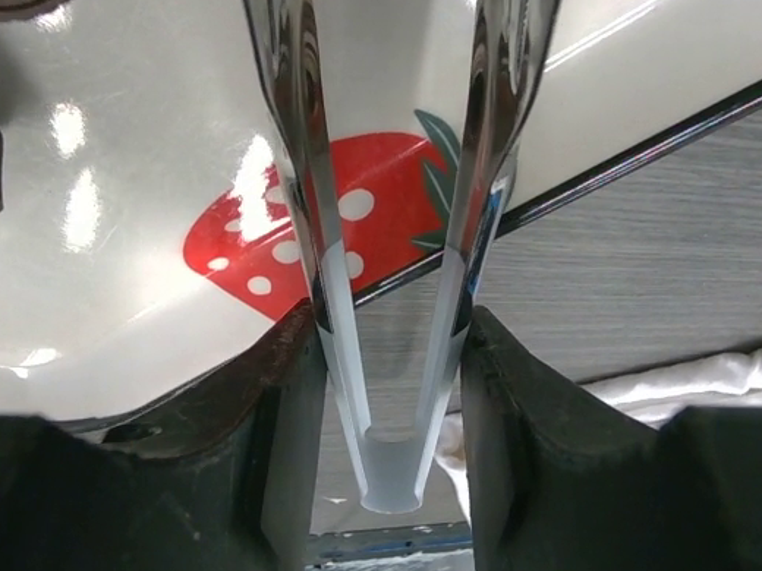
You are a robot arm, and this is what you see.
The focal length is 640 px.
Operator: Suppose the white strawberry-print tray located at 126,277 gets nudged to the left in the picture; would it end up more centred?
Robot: no
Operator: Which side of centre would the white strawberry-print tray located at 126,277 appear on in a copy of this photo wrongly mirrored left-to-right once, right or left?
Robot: right
